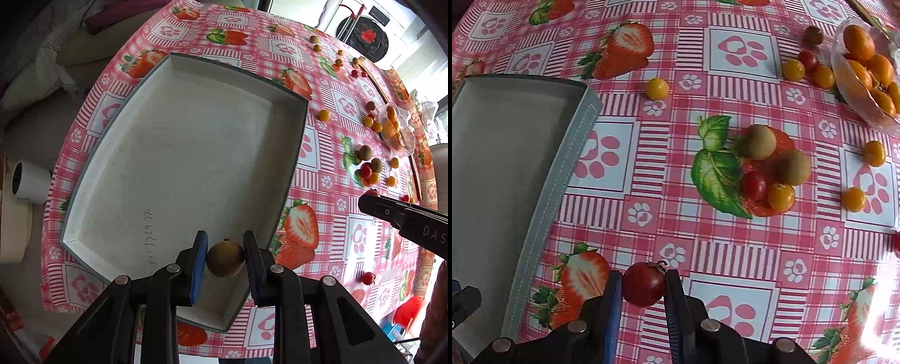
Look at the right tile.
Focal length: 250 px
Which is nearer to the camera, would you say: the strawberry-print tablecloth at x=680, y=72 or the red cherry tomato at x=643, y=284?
the red cherry tomato

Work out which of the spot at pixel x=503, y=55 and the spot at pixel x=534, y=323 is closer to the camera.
the spot at pixel x=534, y=323

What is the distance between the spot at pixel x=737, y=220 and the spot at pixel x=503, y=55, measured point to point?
376mm

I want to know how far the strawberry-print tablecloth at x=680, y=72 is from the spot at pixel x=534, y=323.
277mm

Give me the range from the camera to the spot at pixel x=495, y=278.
189mm

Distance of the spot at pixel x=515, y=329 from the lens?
169mm

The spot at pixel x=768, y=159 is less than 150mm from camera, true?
no

